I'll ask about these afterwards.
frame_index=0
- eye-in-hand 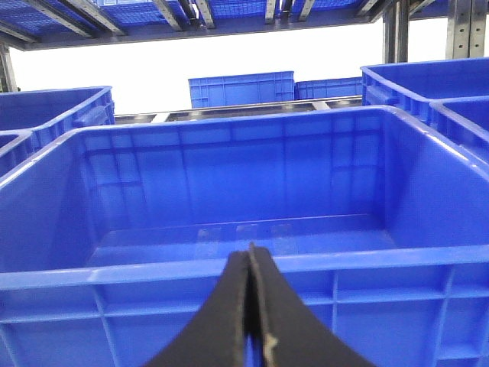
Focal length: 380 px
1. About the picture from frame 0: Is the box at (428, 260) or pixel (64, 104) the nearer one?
The box at (428, 260)
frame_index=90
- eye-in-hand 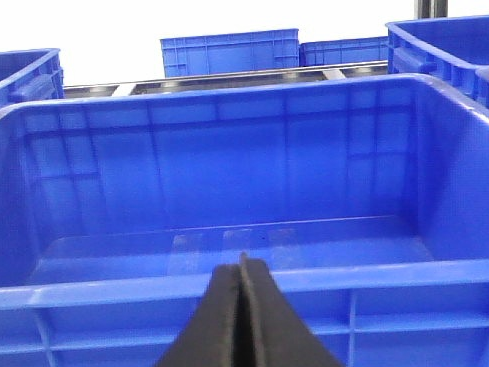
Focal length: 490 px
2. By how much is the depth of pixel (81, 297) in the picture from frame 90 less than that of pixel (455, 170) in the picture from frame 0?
120 mm
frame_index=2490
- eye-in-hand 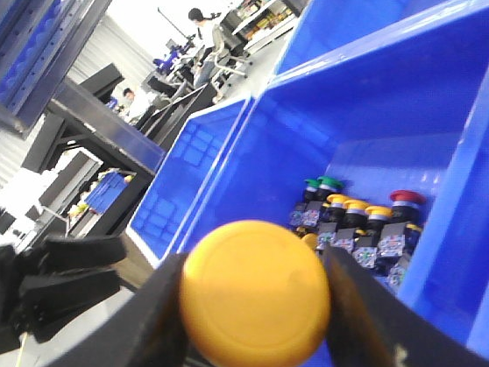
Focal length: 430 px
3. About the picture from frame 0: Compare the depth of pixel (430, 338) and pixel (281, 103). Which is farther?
Pixel (281, 103)
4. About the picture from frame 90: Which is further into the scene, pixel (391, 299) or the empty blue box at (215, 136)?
The empty blue box at (215, 136)
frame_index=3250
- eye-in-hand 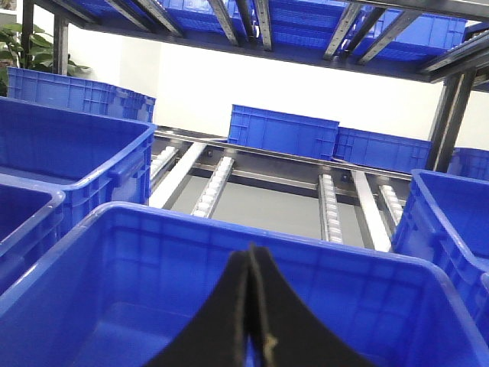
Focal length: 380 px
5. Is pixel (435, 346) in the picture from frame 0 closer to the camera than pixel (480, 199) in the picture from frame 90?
Yes
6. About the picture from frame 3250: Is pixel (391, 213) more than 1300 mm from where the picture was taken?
No
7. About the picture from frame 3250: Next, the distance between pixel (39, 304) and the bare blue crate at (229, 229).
217 mm
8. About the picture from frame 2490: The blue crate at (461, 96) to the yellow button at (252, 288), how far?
397 mm
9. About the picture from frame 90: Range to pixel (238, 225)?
558 mm
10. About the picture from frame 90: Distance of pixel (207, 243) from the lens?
533 mm
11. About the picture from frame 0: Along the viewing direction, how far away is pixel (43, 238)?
402 mm
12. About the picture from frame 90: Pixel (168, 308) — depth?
219 mm
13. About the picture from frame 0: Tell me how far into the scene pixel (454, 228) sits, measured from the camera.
340 mm
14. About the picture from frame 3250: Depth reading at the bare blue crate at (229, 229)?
474 mm
